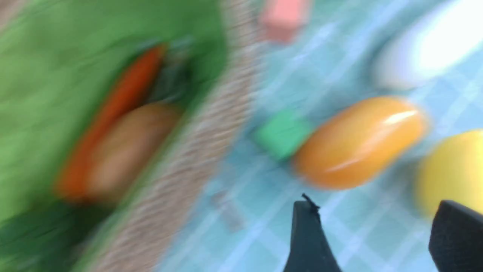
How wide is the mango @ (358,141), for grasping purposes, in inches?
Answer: Around 2.3 in.
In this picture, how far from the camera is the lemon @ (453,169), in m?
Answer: Around 0.281 m.
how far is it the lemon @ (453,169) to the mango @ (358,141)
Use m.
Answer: Around 0.083 m.
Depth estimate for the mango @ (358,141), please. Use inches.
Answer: Around 10.8 in.
